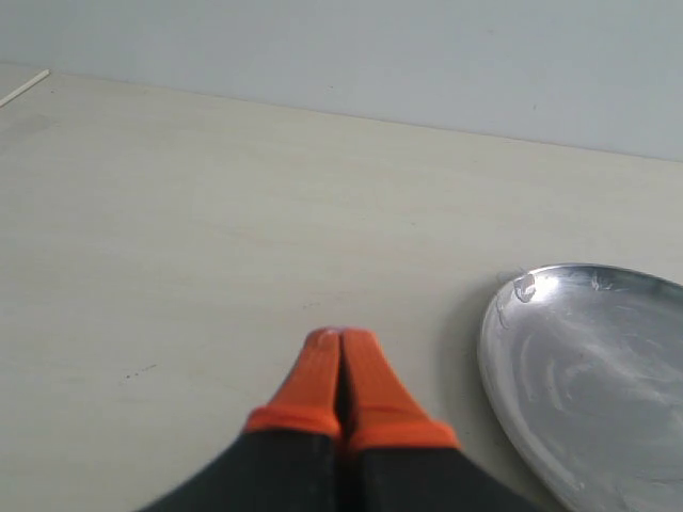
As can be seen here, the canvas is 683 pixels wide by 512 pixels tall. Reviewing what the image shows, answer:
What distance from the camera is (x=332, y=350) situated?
0.103m

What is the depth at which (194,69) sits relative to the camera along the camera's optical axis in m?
0.639

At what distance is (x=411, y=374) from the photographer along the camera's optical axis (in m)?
0.331

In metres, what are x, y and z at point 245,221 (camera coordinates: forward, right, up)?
(0.447, -0.079, 0.009)

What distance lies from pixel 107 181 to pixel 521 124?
1.574ft

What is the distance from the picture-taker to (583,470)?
289 millimetres

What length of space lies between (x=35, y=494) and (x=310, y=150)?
1.314ft

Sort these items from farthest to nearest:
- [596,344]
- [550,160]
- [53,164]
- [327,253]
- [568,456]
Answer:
[550,160], [53,164], [327,253], [596,344], [568,456]

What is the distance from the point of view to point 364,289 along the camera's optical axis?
393mm

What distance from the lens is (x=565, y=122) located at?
652 mm

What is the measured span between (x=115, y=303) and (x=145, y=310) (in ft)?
0.069

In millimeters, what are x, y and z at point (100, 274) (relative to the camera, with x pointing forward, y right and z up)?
(372, -167, -30)

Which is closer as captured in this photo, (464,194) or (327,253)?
(327,253)

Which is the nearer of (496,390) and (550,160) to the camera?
(496,390)

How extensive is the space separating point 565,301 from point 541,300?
20 mm

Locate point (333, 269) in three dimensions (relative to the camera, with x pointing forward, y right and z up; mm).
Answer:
(408, -5, -29)

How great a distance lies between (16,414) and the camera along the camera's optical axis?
279mm

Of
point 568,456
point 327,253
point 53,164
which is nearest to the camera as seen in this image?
point 568,456

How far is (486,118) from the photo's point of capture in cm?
65.5

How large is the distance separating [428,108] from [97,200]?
1.299 ft

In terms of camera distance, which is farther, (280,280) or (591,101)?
(591,101)

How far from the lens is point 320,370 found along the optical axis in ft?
0.311

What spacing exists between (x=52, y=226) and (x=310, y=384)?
1.263ft
